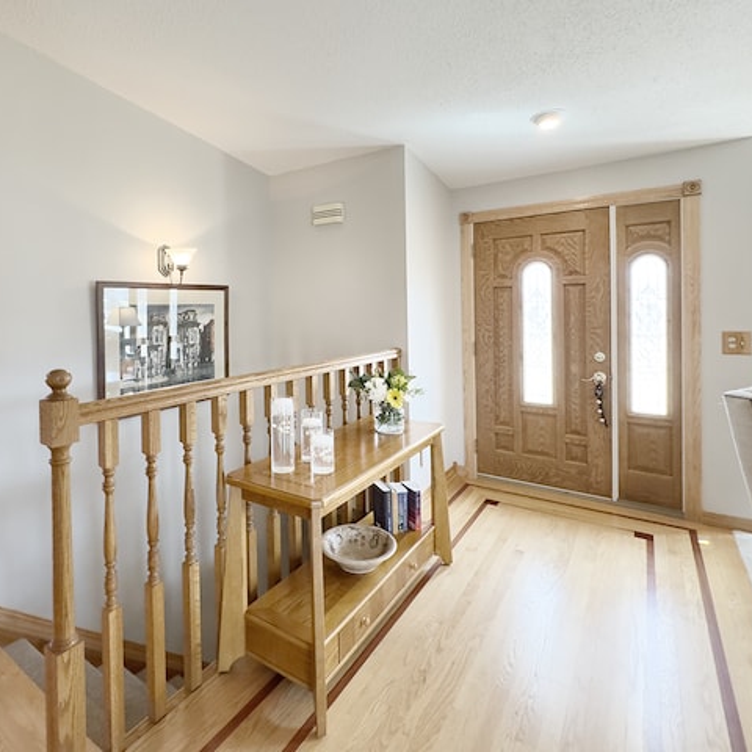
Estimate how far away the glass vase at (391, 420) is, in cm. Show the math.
Opposite edges: (388, 402), (388, 435)
True size ≈ 16.2 cm
Size in pixels = 435 − 402 = 33 px
Focal length ≈ 480 px
Distance = focal length × true size ÷ size in pixels = 480 × 16.2 ÷ 33 = 235.6 cm
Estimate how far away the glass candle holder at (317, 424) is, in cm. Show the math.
Opposite edges: (310, 406), (309, 462)
True size ≈ 22.5 cm
Size in pixels = √((310 − 309)² + (462 − 406)²) = 56 px
Distance = focal length × true size ÷ size in pixels = 480 × 22.5 ÷ 56 = 192.9 cm
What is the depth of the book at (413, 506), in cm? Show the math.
Opposite edges: (411, 482), (415, 531)
True size ≈ 24.4 cm
Size in pixels = √((415 − 411)² + (531 − 482)²) = 49 px
Distance = focal length × true size ÷ size in pixels = 480 × 24.4 ÷ 49 = 239.0 cm
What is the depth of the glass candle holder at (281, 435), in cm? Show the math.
Opposite edges: (283, 397), (282, 474)
True size ≈ 28.5 cm
Size in pixels = √((283 − 282)² + (474 − 397)²) = 77 px
Distance = focal length × true size ÷ size in pixels = 480 × 28.5 ÷ 77 = 177.7 cm
